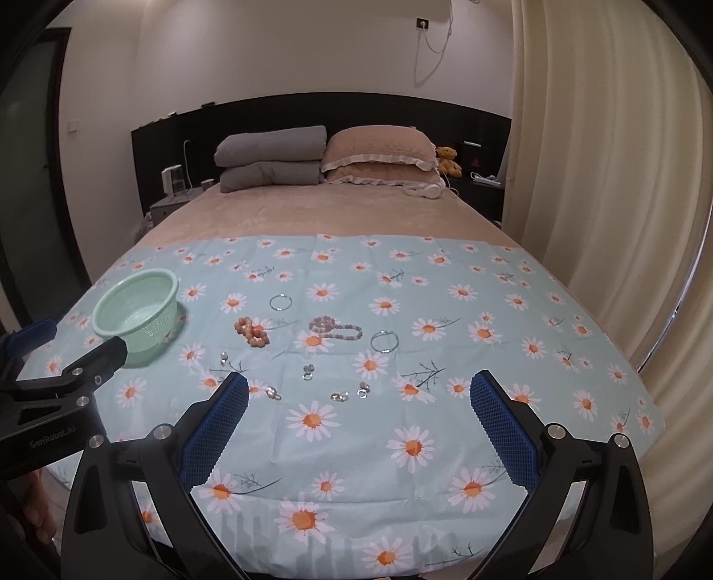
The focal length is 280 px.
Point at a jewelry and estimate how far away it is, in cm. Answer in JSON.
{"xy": [323, 325], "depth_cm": 48.4}
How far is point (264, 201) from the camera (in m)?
1.180
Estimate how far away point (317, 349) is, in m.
0.437
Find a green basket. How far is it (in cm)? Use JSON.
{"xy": [139, 311], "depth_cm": 47.7}
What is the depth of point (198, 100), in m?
1.410
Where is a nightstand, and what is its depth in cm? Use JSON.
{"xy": [167, 206], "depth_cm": 147.1}
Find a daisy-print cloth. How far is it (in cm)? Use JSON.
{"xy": [395, 482], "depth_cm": 26.5}
